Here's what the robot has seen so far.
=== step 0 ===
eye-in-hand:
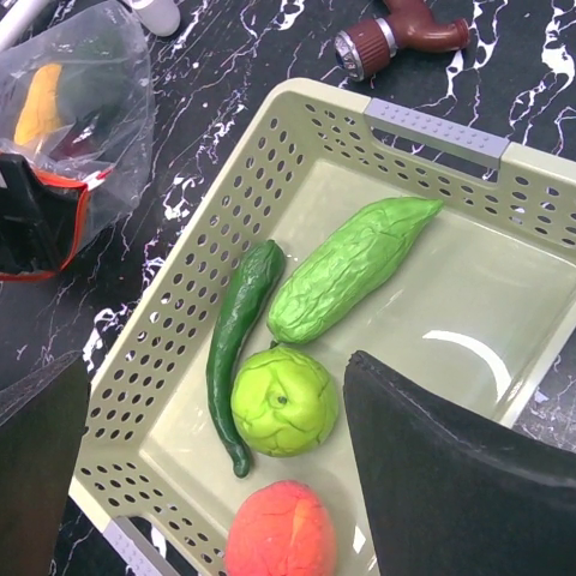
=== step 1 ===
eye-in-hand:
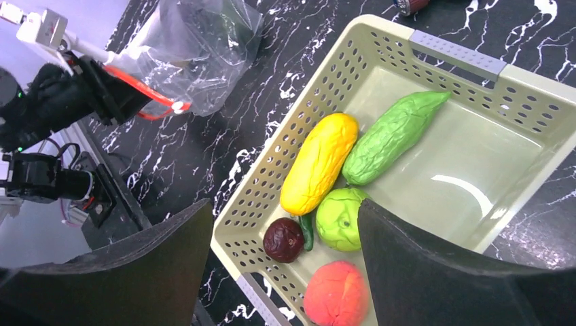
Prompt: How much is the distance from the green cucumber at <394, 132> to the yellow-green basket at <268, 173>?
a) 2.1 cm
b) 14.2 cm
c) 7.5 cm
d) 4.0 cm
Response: b)

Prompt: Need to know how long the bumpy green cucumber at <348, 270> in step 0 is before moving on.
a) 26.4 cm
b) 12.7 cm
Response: b)

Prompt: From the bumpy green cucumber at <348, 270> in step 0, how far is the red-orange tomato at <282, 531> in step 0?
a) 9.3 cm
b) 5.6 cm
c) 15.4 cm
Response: c)

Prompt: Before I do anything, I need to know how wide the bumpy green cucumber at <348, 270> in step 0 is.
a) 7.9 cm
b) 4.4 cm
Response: b)

